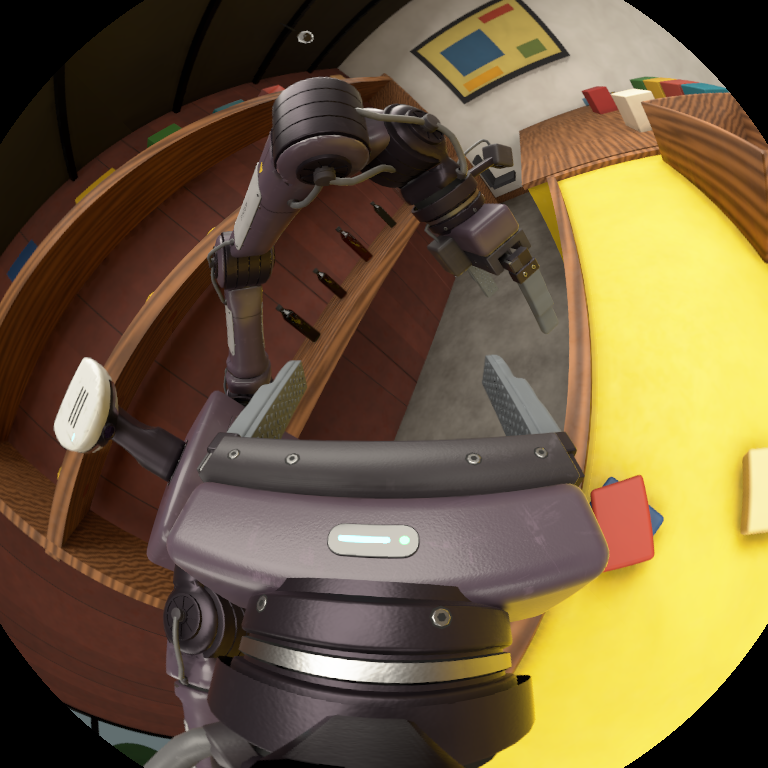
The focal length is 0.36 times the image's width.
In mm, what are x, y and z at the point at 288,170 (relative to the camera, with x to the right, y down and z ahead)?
(-66, -147, 139)

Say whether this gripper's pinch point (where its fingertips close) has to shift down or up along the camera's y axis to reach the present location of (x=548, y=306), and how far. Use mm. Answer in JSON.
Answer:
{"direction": "up", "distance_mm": 65}

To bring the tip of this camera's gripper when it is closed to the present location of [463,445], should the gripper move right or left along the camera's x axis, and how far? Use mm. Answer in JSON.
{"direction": "right", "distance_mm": 17}

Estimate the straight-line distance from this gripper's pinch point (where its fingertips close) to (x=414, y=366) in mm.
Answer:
2403

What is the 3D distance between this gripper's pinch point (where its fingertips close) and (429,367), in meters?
2.43

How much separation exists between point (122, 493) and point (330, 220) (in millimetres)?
2520

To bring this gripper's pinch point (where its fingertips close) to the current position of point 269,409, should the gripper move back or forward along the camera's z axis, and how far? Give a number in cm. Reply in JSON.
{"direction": "back", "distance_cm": 4.4}

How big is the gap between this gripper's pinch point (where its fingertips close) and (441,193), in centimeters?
15.9

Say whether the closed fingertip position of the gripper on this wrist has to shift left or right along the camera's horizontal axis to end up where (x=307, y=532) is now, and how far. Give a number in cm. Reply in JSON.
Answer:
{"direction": "left", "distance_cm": 2.2}

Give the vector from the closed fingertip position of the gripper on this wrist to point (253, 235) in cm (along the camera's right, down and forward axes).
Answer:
(-15.0, -15.7, 8.4)

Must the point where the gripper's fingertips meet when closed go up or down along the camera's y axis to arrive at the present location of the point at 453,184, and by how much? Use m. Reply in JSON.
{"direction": "up", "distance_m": 0.159}

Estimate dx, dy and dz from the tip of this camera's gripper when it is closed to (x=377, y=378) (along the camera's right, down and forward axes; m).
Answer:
(-0.059, -0.038, 2.085)

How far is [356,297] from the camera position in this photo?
1.45 metres

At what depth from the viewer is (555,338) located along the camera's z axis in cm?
168.5

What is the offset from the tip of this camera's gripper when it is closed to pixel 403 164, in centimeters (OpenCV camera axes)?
(1.0, -16.7, 0.4)

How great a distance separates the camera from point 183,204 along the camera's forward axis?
122.5cm

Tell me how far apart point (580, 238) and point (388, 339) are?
71.14 inches

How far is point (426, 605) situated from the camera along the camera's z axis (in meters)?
0.03

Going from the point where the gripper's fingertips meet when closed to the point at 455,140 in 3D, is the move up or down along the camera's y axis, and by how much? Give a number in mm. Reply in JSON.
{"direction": "up", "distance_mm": 185}

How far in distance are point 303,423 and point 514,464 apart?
119.6 centimetres
